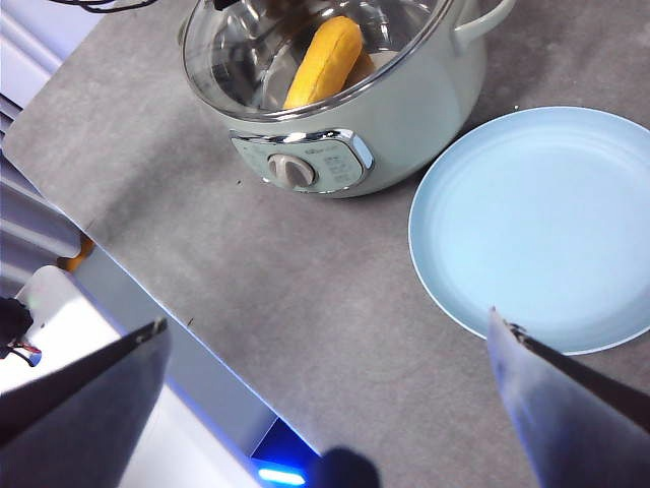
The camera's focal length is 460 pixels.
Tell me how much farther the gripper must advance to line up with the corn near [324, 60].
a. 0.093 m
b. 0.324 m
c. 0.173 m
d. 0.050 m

b

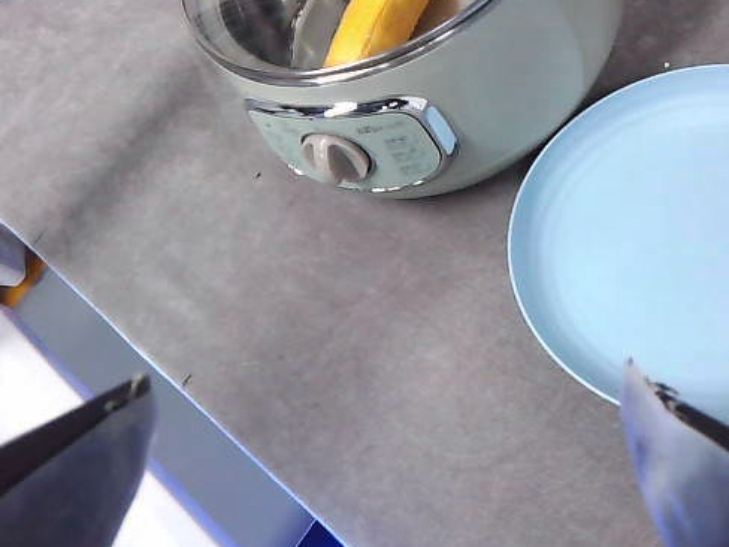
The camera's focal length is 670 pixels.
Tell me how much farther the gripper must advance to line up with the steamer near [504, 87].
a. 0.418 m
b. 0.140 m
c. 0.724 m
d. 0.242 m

d

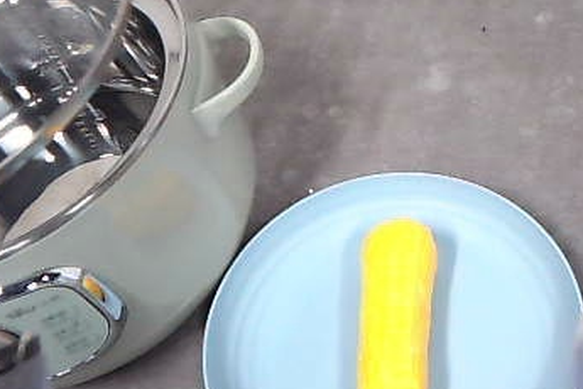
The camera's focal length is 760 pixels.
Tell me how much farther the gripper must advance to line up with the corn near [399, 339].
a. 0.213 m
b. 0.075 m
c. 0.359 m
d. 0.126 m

a

